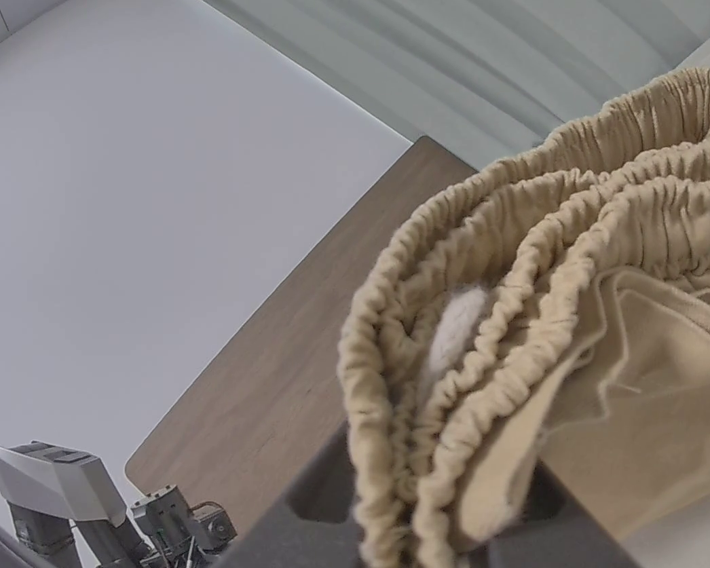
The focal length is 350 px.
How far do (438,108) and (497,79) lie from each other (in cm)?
25.8

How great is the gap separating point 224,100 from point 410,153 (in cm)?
79.1

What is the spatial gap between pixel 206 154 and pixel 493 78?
1.046 metres

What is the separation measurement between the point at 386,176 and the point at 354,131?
0.286 metres

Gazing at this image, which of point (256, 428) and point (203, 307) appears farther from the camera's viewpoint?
point (203, 307)

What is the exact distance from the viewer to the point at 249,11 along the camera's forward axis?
1273 mm

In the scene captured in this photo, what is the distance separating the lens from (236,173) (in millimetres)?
1202

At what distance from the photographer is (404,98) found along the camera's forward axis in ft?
3.881

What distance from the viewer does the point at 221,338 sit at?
103.5cm

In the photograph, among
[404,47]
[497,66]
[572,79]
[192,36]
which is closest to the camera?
[572,79]

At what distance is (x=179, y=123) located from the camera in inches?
48.16

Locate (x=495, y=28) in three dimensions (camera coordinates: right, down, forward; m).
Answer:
(0.397, -0.744, 0.801)

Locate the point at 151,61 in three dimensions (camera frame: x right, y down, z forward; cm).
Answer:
(-94.9, -91.2, 128.0)

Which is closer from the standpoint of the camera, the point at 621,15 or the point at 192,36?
the point at 621,15

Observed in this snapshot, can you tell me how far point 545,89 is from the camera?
2.805ft

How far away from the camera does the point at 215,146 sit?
1.219m

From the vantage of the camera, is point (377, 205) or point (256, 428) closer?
point (256, 428)

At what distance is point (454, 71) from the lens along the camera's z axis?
99.3 centimetres

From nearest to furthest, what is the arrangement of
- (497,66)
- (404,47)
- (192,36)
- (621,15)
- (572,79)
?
(621,15), (572,79), (497,66), (404,47), (192,36)

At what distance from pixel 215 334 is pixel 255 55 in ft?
3.910

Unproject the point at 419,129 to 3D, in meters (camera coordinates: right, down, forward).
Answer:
(0.236, -0.589, 1.249)

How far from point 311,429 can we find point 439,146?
1.075m

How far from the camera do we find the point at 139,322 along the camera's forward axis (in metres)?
1.012
